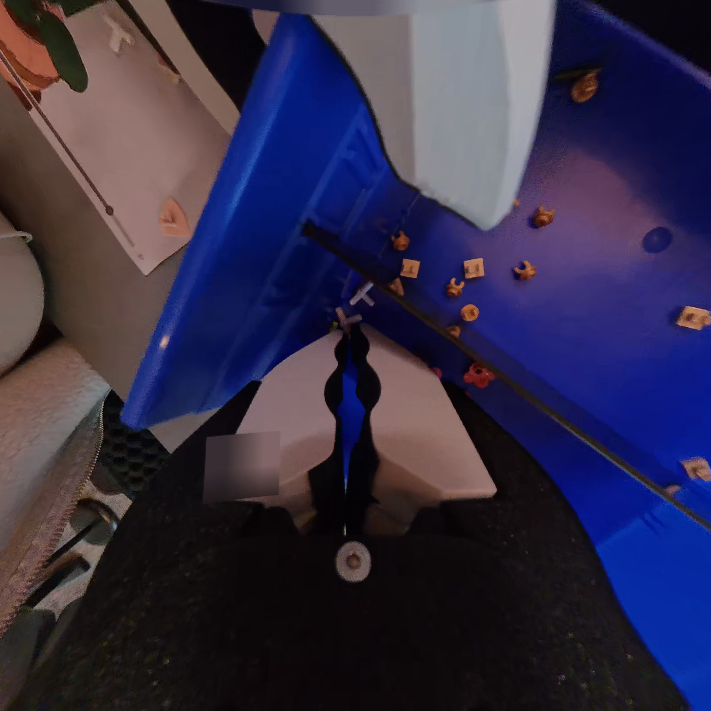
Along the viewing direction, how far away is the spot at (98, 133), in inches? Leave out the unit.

6.0

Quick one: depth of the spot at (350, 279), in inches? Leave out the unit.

5.2

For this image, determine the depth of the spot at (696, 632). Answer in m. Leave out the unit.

0.115

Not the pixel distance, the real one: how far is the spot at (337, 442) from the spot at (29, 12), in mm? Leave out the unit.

245

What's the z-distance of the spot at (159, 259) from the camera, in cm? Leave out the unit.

16.8

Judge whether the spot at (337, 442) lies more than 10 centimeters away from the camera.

No.

